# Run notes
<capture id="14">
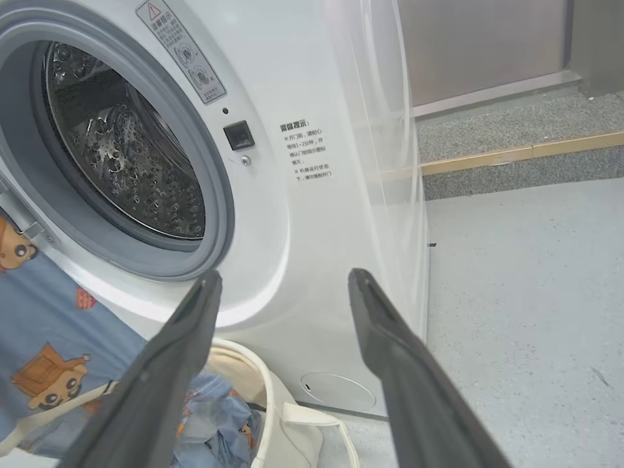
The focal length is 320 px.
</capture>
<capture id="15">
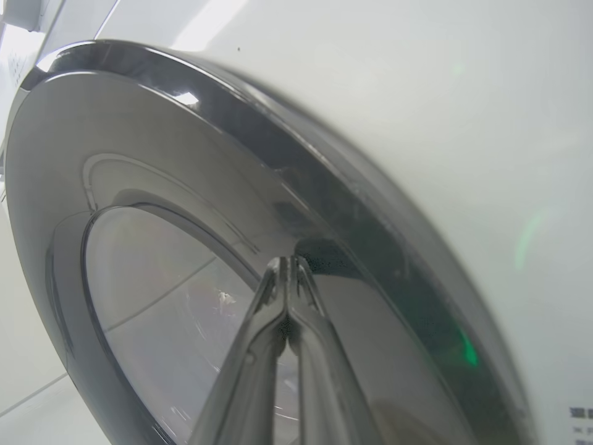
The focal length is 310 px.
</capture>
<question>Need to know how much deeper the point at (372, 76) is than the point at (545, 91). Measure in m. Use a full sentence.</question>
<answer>In this image, the point at (372, 76) is behind the point at (545, 91) by roughly 0.022m.</answer>
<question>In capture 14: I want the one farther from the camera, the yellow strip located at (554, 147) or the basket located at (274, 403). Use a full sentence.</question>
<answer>Comparing the yellow strip located at (554, 147) with the basket located at (274, 403), the object at greater depth is the yellow strip.</answer>
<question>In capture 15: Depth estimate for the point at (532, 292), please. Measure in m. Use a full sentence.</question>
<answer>From where the picture was taken, the point at (532, 292) is about 0.105m away.</answer>
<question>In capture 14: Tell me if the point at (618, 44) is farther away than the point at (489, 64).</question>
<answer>No.</answer>
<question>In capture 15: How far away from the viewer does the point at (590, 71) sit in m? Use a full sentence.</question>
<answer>The point at (590, 71) appears at a camera distance of 0.083m.</answer>
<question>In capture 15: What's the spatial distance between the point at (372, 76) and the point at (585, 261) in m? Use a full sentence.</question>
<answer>A string stretched from the point at (372, 76) to the point at (585, 261) would measure 0.093m.</answer>
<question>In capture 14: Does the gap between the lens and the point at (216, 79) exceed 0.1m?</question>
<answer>Yes.</answer>
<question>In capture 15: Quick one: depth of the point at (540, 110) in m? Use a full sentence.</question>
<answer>From where the picture was taken, the point at (540, 110) is about 0.090m away.</answer>
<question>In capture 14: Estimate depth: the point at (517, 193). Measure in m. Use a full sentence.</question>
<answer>From the lens, the point at (517, 193) is about 0.876m away.</answer>
